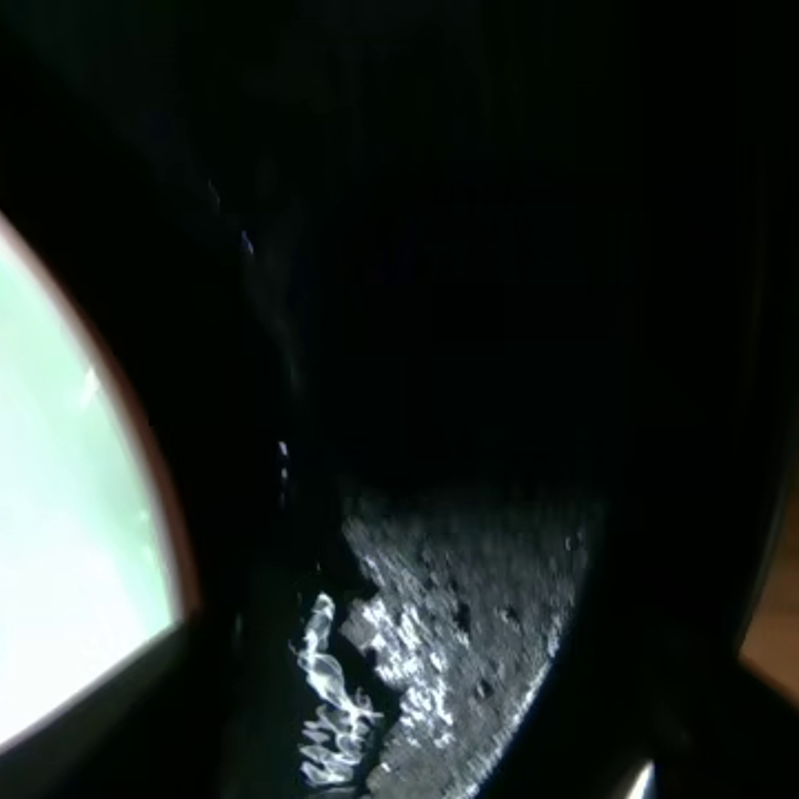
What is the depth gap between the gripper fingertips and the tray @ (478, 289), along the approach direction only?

Still 1.3 inches.

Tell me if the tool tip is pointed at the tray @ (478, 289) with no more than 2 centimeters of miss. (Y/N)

N

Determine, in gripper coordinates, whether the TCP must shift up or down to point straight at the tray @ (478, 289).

You'd move up.

